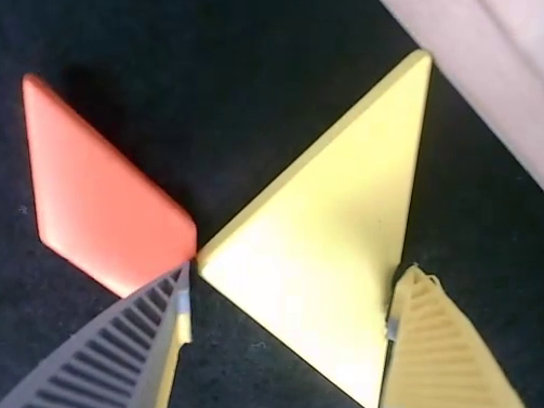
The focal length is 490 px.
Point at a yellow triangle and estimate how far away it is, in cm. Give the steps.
Position in the image: (308, 257)
Edges: (245, 207), (403, 232)
Size in pixels = sqrt((403 - 245)^2 + (232 - 207)^2) = 160 px
Actual size: about 3.8 cm
Distance from the camera = focal length * actual size / size in pixels = 490 * 3.8 / 160 = 11.6 cm
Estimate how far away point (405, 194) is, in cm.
11.3
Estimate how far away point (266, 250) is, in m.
0.119
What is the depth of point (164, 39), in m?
0.102
